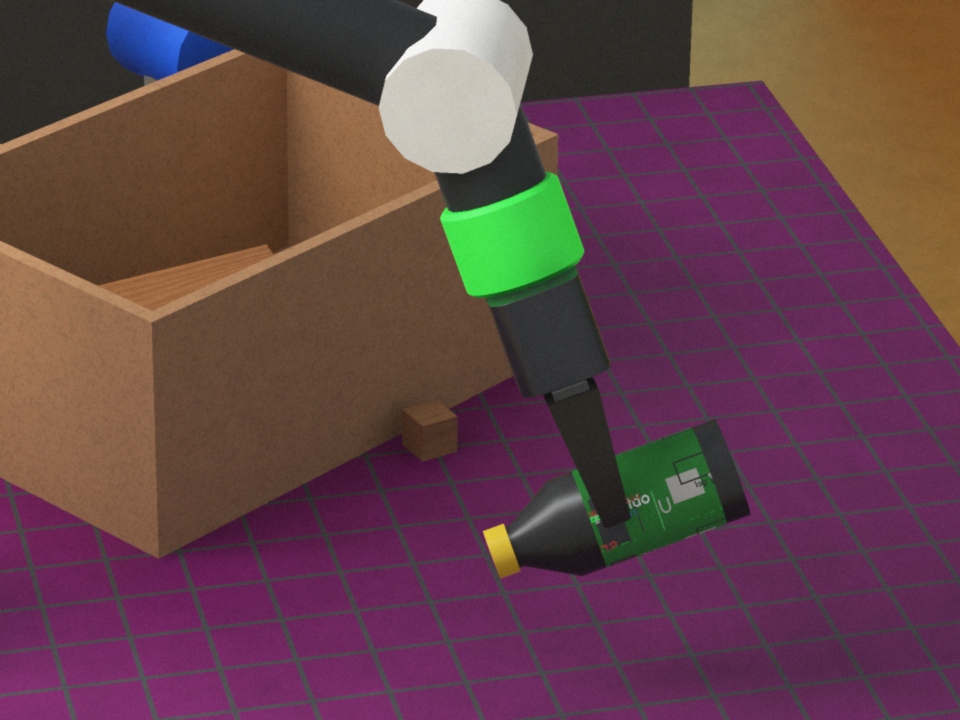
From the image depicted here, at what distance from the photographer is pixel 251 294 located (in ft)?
8.347

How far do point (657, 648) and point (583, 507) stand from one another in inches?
6.25

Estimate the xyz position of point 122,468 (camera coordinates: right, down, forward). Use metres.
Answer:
(-0.227, 0.069, 2.555)

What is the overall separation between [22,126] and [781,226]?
707 millimetres

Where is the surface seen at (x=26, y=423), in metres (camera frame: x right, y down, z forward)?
(-0.294, 0.041, 2.609)

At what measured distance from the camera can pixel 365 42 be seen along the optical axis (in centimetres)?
228.4

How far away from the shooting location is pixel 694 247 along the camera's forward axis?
296.2 cm

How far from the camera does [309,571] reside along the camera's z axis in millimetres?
2550

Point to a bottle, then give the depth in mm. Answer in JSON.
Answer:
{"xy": [658, 499], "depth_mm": 2353}

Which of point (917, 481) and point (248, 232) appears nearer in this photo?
point (917, 481)

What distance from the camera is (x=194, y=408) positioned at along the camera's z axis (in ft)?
8.330

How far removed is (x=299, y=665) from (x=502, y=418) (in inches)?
13.28

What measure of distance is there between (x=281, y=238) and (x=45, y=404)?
15.56 inches

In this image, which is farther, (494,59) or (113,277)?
(113,277)

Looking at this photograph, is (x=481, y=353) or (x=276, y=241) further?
(x=276, y=241)

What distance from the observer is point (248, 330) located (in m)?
2.554

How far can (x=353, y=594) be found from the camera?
2.526 m

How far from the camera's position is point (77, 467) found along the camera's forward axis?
2.587 metres
